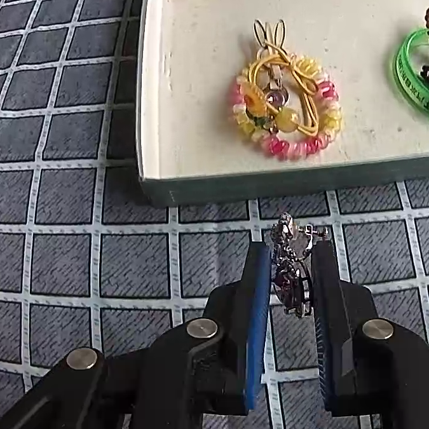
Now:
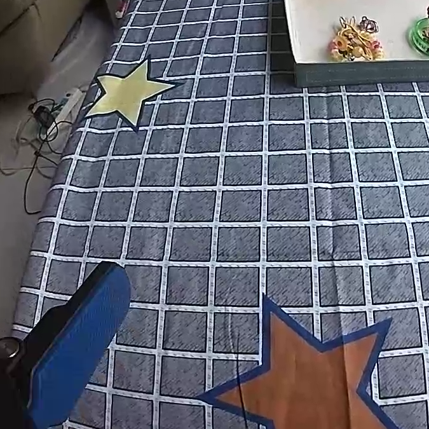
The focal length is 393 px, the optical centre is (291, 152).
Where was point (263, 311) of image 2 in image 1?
out of view
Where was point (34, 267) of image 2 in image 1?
out of view
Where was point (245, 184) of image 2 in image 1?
out of view
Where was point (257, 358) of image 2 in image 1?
out of view
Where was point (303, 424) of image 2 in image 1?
out of view
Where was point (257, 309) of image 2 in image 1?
out of view
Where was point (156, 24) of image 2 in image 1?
out of view
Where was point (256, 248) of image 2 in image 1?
out of view
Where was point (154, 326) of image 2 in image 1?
out of view
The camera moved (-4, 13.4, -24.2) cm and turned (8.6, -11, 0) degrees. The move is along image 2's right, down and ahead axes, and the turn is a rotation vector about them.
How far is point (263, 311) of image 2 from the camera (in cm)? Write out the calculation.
In image 1: out of view, so can't triangulate
Depth ≈ 29.8 cm
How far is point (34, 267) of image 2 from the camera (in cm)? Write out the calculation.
In image 1: out of view, so can't triangulate
Depth ≈ 31.5 cm
